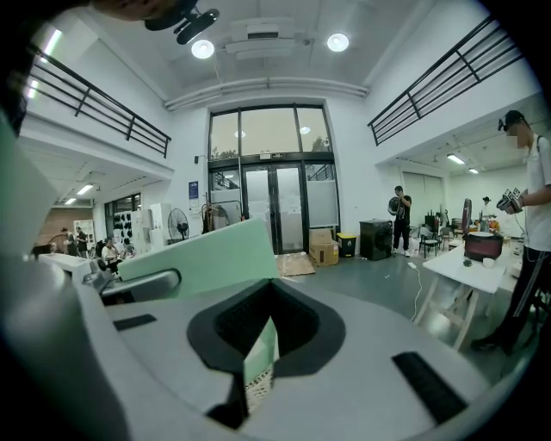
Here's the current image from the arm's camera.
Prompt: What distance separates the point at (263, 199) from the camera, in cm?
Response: 317.8 centimetres

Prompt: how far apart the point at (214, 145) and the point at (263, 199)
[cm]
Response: 209.3 centimetres

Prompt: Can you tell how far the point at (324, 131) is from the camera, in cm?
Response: 312.5 centimetres

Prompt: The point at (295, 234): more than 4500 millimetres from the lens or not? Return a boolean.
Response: false

